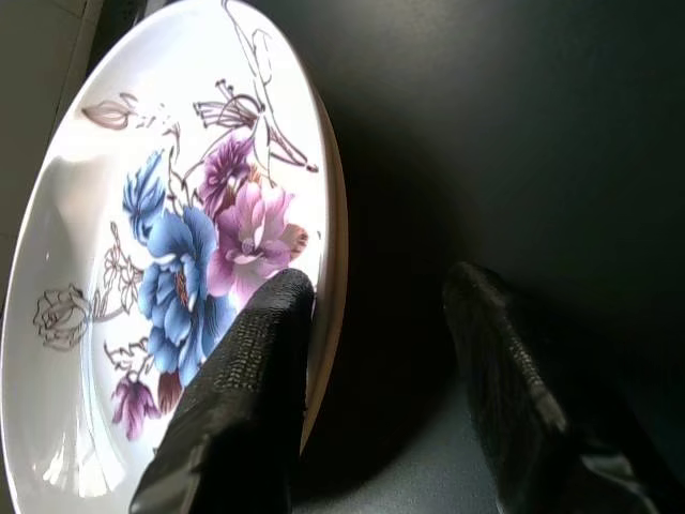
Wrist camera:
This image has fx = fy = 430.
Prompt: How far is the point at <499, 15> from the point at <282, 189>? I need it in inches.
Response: roughly 3 inches

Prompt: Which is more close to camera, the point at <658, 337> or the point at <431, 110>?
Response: the point at <658, 337>

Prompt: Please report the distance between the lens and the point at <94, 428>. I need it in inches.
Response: roughly 7 inches

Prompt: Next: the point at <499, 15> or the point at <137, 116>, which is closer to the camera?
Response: the point at <499, 15>

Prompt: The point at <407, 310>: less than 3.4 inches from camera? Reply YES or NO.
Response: NO

